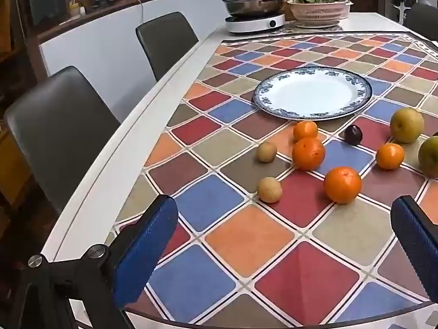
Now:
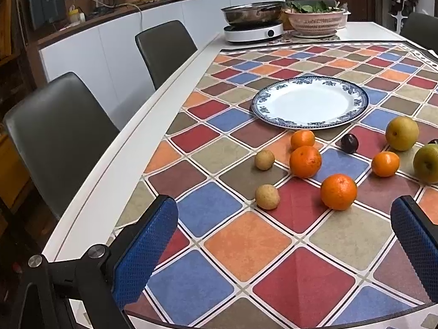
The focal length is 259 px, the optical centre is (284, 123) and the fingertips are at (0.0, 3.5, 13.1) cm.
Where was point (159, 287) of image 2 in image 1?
[160, 283]
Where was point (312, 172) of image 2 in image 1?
[315, 164]
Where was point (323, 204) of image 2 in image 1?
[327, 198]
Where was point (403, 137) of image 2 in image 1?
[408, 129]
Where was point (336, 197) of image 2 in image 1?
[340, 190]
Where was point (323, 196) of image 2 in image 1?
[326, 189]
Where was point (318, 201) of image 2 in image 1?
[321, 194]
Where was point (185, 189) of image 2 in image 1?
[186, 182]
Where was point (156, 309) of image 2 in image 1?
[157, 306]
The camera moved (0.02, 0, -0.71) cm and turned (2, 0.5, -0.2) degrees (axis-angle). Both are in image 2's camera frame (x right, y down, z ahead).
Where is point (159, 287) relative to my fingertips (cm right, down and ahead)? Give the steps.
In image 1: (160, 283)
Lens distortion: too large to triangulate
Depth by eye ≈ 19.1 cm
Right of the camera ≈ -12.0 cm
Down from the camera ≈ 15.7 cm
From the fingertips = (right, down, depth) - fingertips = (-12.0, 15.7, 19.1) - (0.0, 3.5, 13.1) = (-12.0, 12.2, 6.0) cm
If I closed now, would that point be between the fingertips? no
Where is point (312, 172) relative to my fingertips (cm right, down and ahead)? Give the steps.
In image 1: (315, 164)
Lens distortion: small
Corrected for the turn = (315, 164) rotated by (-2, -0.5, 0.2) degrees = (313, 173)
Shift in x = 313 - 312 = 1 px, too small to triangulate
Depth by eye ≈ 30.5 cm
Right of the camera = (x - centre x) * depth / focal length = (312 - 284) * 30.5 / 259 = 3.3 cm
Down from the camera = (y - centre y) * depth / focal length = (172 - 123) * 30.5 / 259 = 5.8 cm
From the fingertips = (right, down, depth) - fingertips = (3.3, 5.8, 30.5) - (0.0, 3.5, 13.1) = (3.3, 2.3, 17.4) cm
If I closed now, would that point be between the fingertips? no
